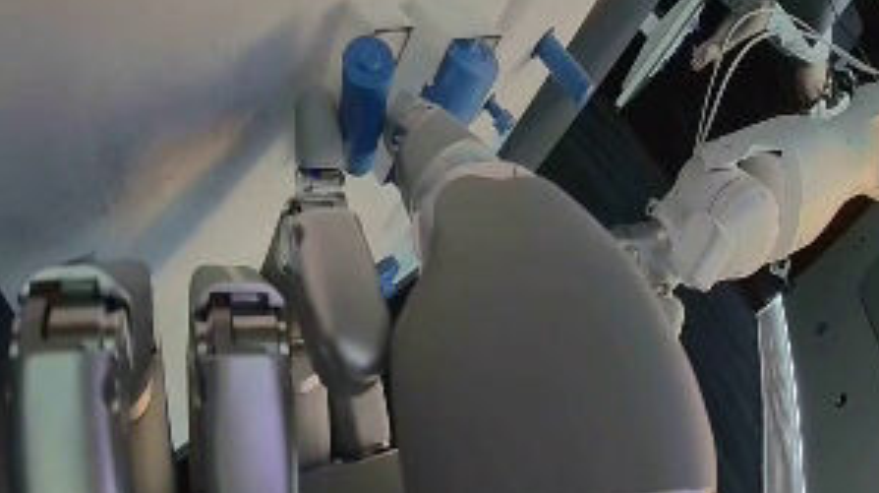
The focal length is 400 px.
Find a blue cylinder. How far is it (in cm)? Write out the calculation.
Location: (464, 78)
Edge pixels: (439, 63), (488, 91)
Span in pixels = √((488 - 439)² + (91 - 63)²) = 56 px
Actual span ≈ 2.1 cm
Distance = focal length · actual span / span in pixels = 400 · 2.1 / 56 = 15.0 cm
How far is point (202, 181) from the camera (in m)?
0.121
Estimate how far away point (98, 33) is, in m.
0.066
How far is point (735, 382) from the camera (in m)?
1.511
